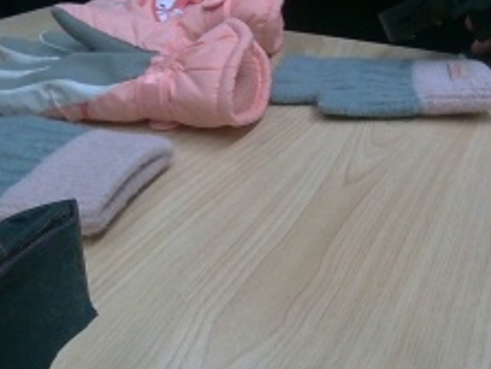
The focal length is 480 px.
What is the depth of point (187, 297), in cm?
18.2
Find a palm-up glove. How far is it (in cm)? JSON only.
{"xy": [196, 84], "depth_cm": 26.8}
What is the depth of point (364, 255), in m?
0.201
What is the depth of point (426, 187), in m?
0.244
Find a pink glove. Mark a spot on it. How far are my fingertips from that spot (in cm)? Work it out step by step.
Where the fingertips would meet: pixel (310, 236), depth ≈ 11.4 cm
Pink glove: pixel (180, 3), depth ≈ 41.7 cm
Ahead = object depth − fingertip depth = 41.7 − 11.4 = 30.3 cm
Right of the fingertips ≈ -8.8 cm
Down from the fingertips ≈ -18.4 cm
Total distance = √(ahead² + right² + down²) = √(30.3² + (-8.8)² + (-18.4)²) = 36.5 cm
